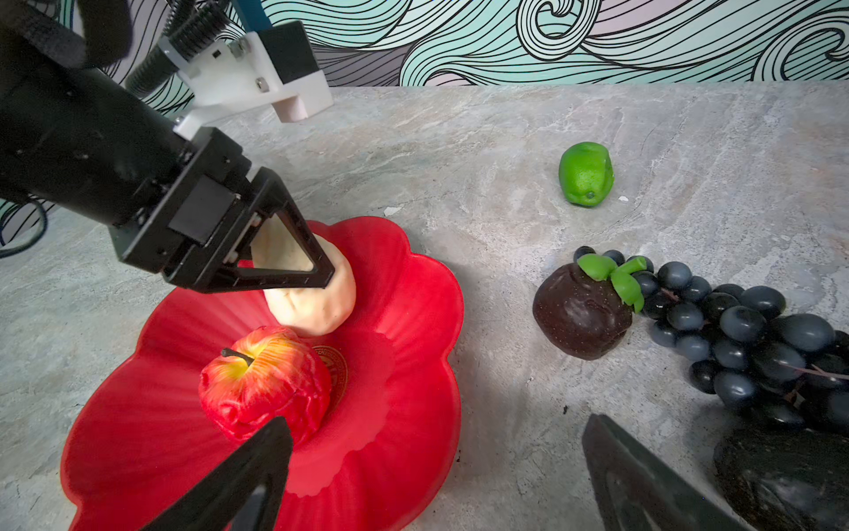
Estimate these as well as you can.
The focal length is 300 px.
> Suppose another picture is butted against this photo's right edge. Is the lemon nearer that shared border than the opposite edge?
yes
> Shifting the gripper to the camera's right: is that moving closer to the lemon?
yes
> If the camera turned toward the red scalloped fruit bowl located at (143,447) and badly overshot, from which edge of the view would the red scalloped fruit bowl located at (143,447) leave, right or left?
right
